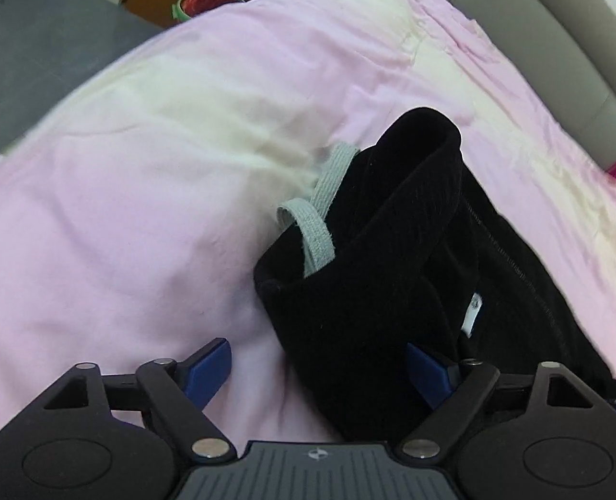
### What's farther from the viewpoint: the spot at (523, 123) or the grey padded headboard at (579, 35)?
grey padded headboard at (579, 35)

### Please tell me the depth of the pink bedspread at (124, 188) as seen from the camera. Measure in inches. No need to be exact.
7

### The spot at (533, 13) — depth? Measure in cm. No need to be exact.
82

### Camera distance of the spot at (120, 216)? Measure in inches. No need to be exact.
6

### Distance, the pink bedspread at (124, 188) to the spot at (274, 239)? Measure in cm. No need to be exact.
9

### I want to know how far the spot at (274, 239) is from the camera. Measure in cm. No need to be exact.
20

